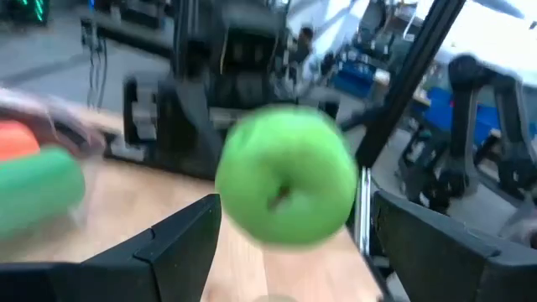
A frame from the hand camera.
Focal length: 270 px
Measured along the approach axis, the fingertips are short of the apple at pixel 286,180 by 1.6 cm.
